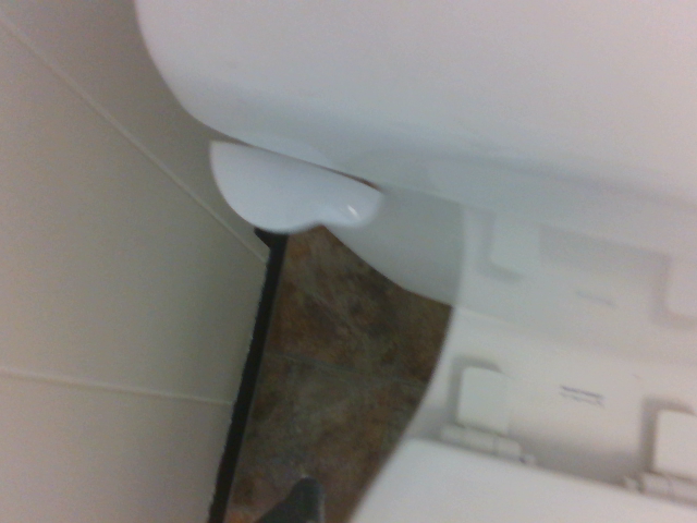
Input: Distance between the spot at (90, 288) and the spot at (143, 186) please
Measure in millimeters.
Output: 100 millimeters or so.
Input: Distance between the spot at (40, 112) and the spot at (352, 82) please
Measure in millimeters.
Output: 289 millimeters or so.
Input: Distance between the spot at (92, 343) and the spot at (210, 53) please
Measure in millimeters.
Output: 342 millimeters or so.
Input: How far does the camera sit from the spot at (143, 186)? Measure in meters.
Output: About 0.548 meters.
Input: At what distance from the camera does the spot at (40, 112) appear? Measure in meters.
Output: Estimated at 0.423 meters.
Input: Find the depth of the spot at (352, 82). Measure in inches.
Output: I'd estimate 8.5 inches.
